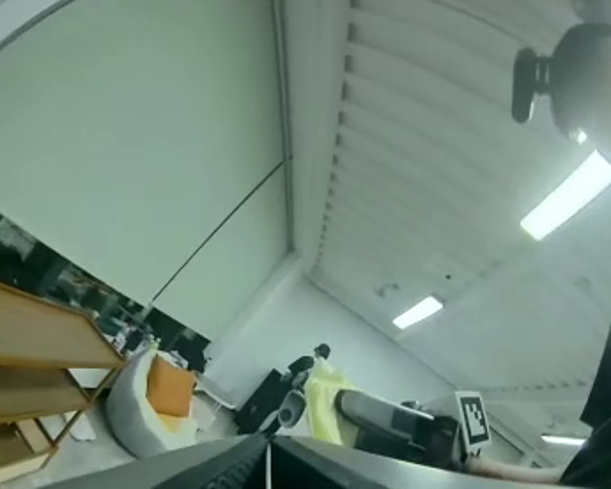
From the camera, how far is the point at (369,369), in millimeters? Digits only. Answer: 3889
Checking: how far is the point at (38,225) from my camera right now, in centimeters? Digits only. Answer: 84.3
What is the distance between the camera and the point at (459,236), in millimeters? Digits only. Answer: 2349
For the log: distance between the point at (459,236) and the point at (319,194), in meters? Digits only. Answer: 1.440
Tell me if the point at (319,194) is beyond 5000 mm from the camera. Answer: no
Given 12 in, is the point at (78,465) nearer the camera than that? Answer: no
